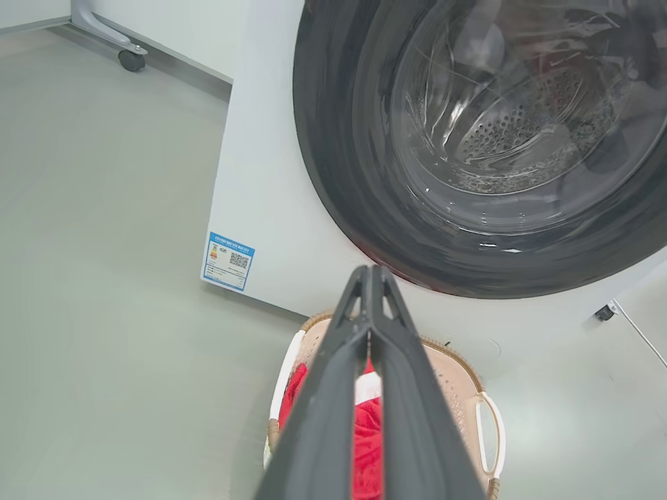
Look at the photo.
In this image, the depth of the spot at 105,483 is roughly 14.8 in.
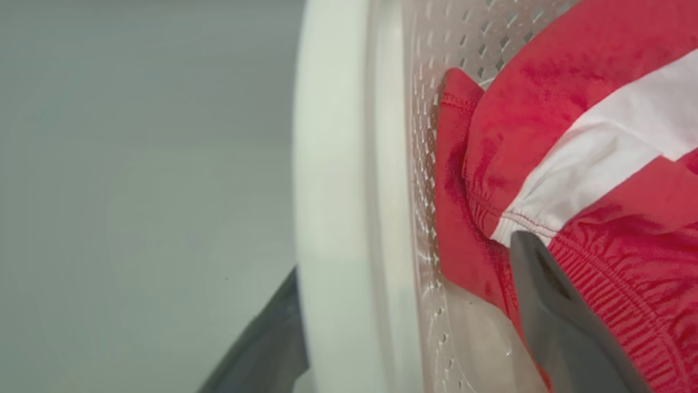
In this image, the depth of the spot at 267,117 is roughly 9.4 in.
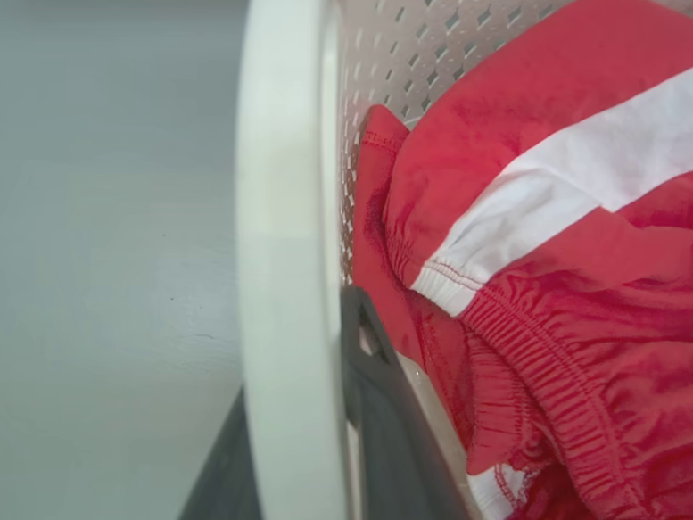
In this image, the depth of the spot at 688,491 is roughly 4.9 in.
